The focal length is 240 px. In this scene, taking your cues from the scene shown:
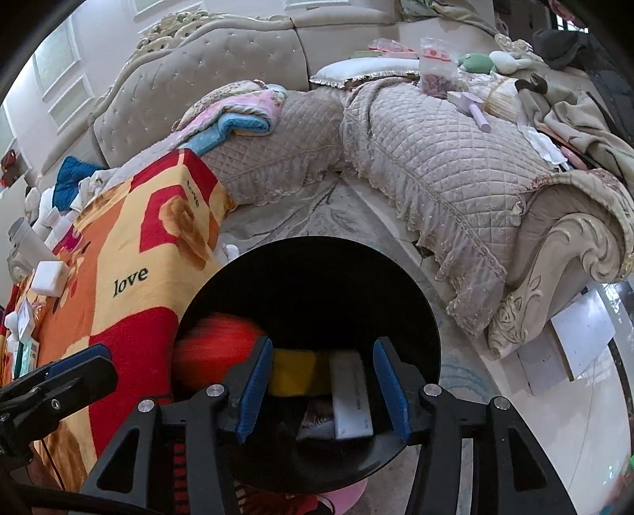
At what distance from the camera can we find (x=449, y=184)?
0.48m

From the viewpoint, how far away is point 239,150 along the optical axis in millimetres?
844

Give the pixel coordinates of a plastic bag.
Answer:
[434,67]

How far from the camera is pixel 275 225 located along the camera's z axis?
95.7 centimetres

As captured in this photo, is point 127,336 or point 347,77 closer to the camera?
point 127,336

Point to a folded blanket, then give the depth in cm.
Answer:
(238, 115), 71.1 cm

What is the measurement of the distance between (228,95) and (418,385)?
116.1cm

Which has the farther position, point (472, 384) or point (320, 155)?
point (320, 155)

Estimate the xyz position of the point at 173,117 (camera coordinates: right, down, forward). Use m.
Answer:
(-0.873, -0.984, 1.024)

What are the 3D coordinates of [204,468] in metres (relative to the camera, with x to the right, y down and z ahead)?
(-0.029, 0.048, 0.044)

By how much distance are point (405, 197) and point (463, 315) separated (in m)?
0.40

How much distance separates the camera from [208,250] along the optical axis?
1.085 feet

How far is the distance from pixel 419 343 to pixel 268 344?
0.11 meters

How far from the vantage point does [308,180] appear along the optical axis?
1060 millimetres

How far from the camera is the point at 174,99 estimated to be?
937mm

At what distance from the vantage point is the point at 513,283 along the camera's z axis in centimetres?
41.1

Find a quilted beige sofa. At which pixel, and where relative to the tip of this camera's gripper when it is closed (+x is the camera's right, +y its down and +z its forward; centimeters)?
(436, 159), offset (28.8, -33.8, 36.8)

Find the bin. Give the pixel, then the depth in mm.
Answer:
[313,277], 222 mm

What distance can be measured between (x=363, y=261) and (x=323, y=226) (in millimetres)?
737

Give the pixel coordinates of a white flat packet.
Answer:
(353, 400)

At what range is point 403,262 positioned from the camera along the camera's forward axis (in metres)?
0.76

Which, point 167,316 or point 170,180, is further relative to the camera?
point 170,180
